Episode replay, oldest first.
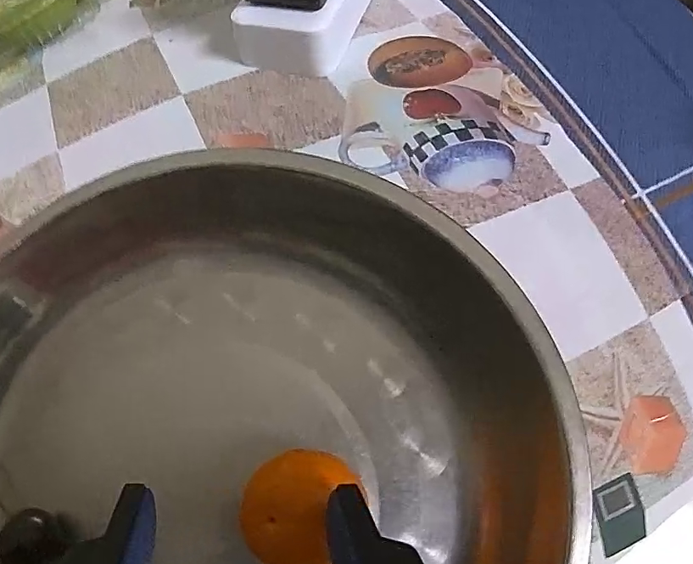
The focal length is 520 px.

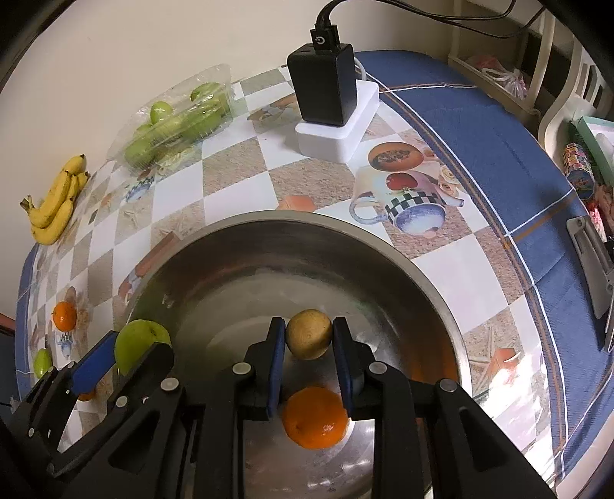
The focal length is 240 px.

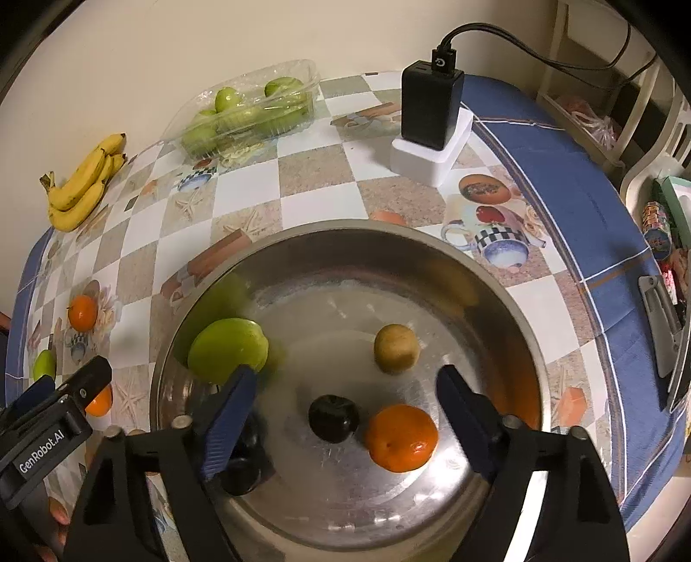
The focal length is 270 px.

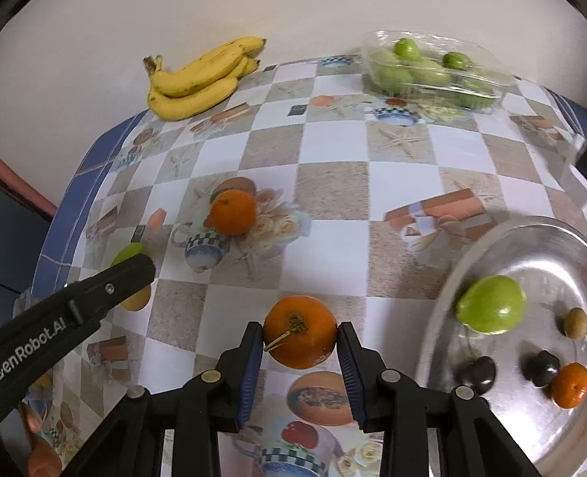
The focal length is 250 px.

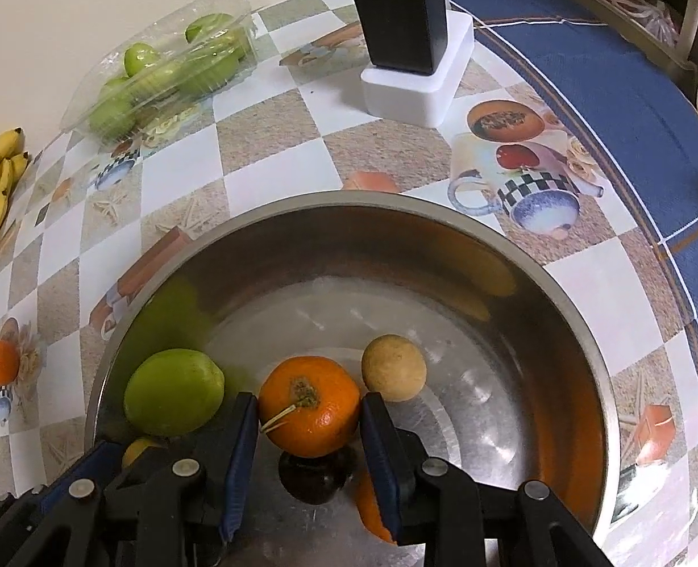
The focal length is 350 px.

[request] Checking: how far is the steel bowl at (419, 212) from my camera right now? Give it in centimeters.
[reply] approx. 13.3 cm
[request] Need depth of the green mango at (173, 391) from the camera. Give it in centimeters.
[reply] approx. 12.6 cm
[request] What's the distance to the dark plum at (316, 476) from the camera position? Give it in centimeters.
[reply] approx. 11.4 cm
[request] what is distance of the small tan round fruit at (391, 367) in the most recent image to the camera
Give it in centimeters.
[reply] approx. 12.3 cm
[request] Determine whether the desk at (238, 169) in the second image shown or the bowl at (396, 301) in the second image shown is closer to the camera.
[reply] the bowl
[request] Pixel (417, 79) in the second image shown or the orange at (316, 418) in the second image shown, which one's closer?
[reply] the orange at (316, 418) in the second image shown
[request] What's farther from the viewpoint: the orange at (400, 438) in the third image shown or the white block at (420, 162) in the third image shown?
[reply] the white block
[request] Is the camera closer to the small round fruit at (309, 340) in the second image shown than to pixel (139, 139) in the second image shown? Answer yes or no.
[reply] yes
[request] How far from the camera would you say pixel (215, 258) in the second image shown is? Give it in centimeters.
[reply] approx. 15.3 cm
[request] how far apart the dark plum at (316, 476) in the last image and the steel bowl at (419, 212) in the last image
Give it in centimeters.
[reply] approx. 10.8 cm
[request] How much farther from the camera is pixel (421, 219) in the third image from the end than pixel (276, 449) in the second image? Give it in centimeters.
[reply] 7.2 cm
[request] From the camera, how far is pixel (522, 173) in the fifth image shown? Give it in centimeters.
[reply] approx. 16.7 cm
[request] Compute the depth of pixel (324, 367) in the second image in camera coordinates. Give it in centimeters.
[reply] approx. 13.2 cm
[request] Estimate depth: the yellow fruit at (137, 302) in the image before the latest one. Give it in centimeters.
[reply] approx. 12.4 cm
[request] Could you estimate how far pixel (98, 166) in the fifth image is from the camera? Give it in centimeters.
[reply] approx. 24.5 cm
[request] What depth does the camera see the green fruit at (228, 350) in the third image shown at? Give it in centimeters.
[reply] approx. 13.4 cm
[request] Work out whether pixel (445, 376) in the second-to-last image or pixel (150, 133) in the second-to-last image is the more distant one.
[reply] pixel (150, 133) in the second-to-last image
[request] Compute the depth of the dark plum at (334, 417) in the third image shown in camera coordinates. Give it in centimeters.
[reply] approx. 12.4 cm
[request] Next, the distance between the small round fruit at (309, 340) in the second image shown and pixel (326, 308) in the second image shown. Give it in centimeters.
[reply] approx. 3.6 cm
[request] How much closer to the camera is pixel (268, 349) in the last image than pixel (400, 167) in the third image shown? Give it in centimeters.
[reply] 4.7 cm
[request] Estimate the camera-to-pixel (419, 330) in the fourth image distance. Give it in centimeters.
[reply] approx. 14.9 cm
